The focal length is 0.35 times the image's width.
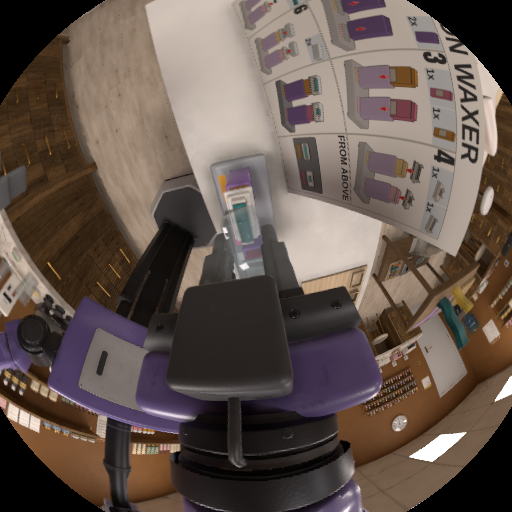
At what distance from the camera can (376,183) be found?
170mm

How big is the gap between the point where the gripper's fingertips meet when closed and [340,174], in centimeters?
16.6

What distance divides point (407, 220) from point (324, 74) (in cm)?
20.2

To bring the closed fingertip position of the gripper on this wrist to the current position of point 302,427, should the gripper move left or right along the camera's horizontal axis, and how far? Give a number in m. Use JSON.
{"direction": "right", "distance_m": 0.021}

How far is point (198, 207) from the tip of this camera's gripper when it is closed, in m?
0.880

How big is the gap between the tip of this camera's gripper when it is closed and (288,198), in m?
0.225

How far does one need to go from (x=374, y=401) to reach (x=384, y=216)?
127.29 inches

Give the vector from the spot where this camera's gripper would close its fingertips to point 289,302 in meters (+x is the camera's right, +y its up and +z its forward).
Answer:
(0.022, -0.032, -0.086)

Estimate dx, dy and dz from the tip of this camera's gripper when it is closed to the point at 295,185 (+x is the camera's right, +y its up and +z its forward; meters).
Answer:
(0.079, 0.114, 0.142)

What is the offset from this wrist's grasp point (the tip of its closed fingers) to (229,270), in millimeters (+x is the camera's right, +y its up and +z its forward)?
(-12, -23, -23)

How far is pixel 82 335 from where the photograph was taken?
0.727ft

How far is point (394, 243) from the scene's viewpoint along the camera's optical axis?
135.7cm

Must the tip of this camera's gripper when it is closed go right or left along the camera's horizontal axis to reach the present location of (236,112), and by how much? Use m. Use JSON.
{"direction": "left", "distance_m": 0.025}

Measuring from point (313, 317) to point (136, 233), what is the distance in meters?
1.585

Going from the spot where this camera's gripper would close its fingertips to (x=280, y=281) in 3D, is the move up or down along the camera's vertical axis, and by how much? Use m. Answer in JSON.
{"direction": "down", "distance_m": 0.026}

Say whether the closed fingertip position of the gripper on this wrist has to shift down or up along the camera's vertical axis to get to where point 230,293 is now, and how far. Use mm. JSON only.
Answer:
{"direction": "down", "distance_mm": 23}

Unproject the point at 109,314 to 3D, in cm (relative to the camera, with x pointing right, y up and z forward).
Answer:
(-34.0, -13.6, 30.2)

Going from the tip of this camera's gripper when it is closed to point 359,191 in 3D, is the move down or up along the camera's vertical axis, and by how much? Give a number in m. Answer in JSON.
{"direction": "up", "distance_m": 0.073}

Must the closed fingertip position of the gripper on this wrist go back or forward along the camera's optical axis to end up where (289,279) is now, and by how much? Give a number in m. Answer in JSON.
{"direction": "back", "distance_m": 0.063}

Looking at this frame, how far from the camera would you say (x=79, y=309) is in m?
0.248
